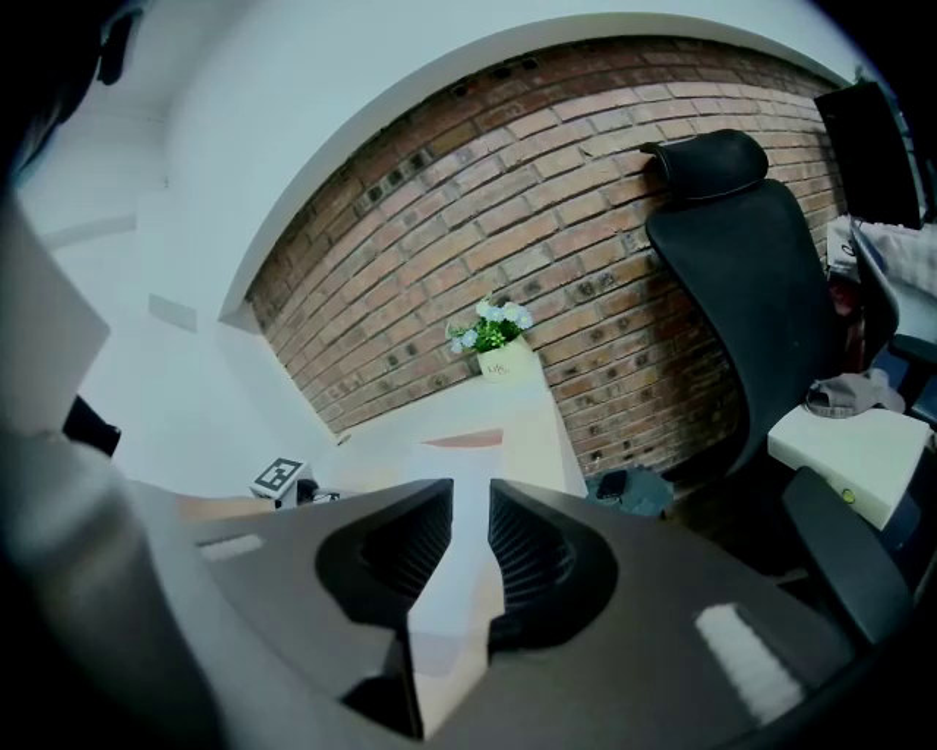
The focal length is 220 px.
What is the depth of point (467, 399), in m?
0.515
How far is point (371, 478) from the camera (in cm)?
41.5
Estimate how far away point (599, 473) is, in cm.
69.4
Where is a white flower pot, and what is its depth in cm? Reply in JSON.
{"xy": [508, 364], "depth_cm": 46.3}
